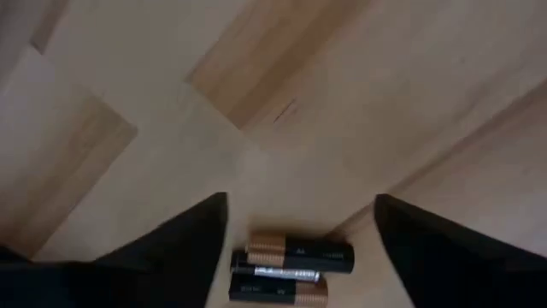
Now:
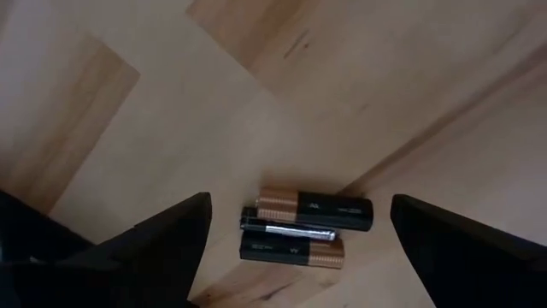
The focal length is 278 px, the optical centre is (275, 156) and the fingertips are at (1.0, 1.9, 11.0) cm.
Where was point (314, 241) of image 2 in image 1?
[300, 282]
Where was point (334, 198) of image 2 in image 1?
[319, 242]
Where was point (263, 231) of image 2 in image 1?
[252, 274]
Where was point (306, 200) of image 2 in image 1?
[293, 245]
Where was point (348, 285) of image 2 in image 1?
out of view
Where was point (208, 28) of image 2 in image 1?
[205, 93]
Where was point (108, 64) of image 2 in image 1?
[107, 120]
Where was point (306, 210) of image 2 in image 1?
[293, 255]
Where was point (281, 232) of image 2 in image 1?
[269, 275]
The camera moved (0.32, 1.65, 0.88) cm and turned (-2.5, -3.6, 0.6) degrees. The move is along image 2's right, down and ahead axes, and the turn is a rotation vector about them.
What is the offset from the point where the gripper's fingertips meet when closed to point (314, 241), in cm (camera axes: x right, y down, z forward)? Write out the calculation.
Same point in image 1: (300, 282)
Lens distortion: small
With the camera's turn undone = (300, 282) rotated by (2.5, 3.6, -0.6) degrees = (318, 268)
Parallax in y = 268 − 241 = 27 px
Pixels from centre = 268 − 156 = 112 px
Depth = (focal length × move down − pixels from centre × move ahead) ÷ parallax = (278 × 1.65 − 112 × 0.88) ÷ 27 = (458.7 − 98.56) ÷ 27 = 360.14 ÷ 27 = 13.3 cm
Right of the camera = (x − centre x) × depth ÷ focal length = (314 − 275) × 13.3 ÷ 278 = 1.9 cm
Down from the camera = (y − centre y) × depth ÷ focal length = (241 − 156) × 13.3 ÷ 278 = 4.1 cm
Offset = (right, down, depth) − fingertips = (1.9, 4.1, 13.3) − (1.0, 1.9, 11.0) = (0.9, 2.2, 2.3) cm
Between the fingers? no
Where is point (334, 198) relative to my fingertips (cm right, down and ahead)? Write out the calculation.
Same point in image 1: (319, 242)
Lens distortion: small
With the camera's turn undone = (319, 242) rotated by (2.5, 3.6, -0.6) degrees = (337, 229)
Parallax in y = 229 − 198 = 31 px
Pixels from centre = 229 − 156 = 73 px
Depth = (focal length × move down − pixels from centre × move ahead) ÷ parallax = (278 × 1.65 − 73 × 0.88) ÷ 31 = (458.7 − 64.24) ÷ 31 = 394.46 ÷ 31 = 12.7 cm
Right of the camera = (x − centre x) × depth ÷ focal length = (334 − 275) × 12.7 ÷ 278 = 2.7 cm
Down from the camera = (y − centre y) × depth ÷ focal length = (198 − 156) × 12.7 ÷ 278 = 1.9 cm
Offset = (right, down, depth) − fingertips = (2.7, 1.9, 12.7) − (1.0, 1.9, 11.0) = (1.7, 0.0, 1.7) cm
Between the fingers? no
